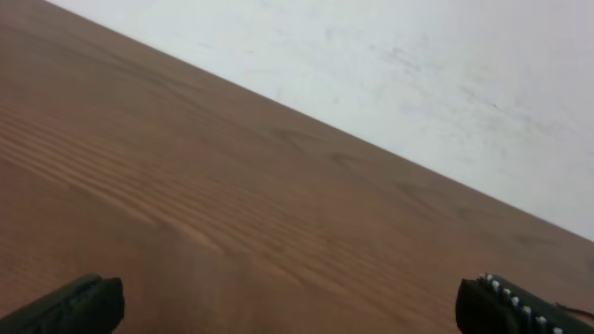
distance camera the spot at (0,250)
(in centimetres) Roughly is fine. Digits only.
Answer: 25
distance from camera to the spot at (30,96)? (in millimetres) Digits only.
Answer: 386
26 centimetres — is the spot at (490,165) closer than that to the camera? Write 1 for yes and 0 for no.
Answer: 0
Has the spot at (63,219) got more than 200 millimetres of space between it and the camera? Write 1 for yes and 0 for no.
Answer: 1
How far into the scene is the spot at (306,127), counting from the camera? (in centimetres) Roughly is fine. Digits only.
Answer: 59
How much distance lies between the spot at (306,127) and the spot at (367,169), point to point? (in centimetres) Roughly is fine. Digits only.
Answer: 12
